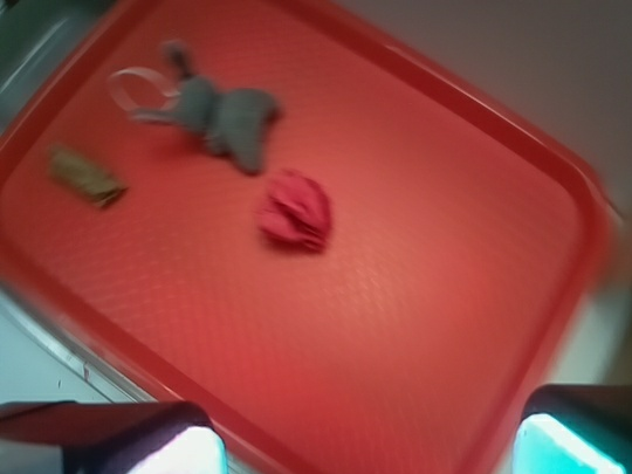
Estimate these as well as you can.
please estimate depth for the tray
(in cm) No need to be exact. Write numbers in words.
twenty-nine centimetres
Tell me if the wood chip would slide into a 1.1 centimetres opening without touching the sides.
no
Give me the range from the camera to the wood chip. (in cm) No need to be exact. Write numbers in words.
twenty-eight centimetres
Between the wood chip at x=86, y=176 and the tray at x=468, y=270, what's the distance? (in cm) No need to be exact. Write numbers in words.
thirty centimetres
